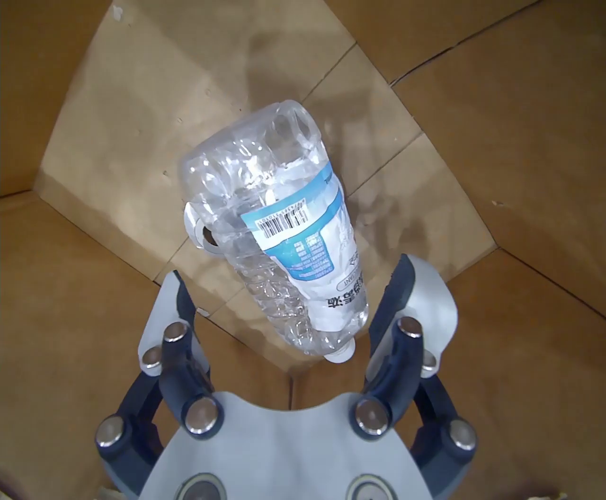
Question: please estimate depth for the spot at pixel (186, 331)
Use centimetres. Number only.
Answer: 8.5

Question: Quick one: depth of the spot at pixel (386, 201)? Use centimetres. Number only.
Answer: 16.2

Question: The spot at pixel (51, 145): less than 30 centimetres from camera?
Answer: Yes

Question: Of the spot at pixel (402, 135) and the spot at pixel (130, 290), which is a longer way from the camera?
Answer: spot at pixel (130, 290)

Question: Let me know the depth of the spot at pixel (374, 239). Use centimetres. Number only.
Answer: 17.6

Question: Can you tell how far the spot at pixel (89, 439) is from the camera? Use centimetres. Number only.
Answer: 11.3

